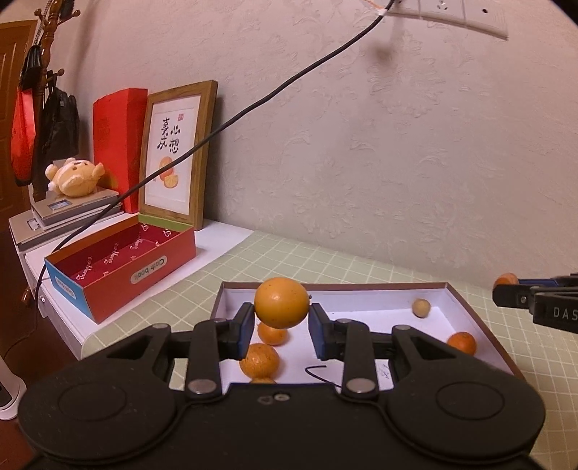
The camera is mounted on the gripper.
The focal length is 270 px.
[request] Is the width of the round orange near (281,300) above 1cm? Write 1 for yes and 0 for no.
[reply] 1
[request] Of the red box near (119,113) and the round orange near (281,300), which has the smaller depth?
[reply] round orange
